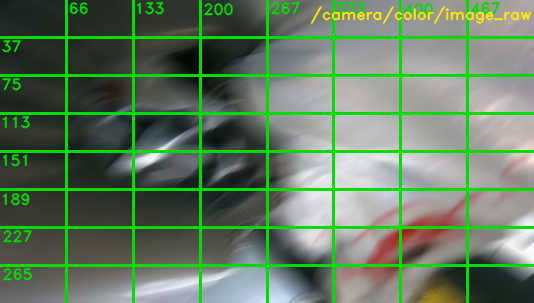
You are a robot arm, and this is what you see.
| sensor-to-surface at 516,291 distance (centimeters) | 21 |
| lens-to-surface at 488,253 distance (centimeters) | 24 |
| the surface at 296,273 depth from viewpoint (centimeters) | 28 |
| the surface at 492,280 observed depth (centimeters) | 22 |
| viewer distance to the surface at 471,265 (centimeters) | 23 |
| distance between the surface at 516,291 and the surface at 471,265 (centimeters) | 3 |
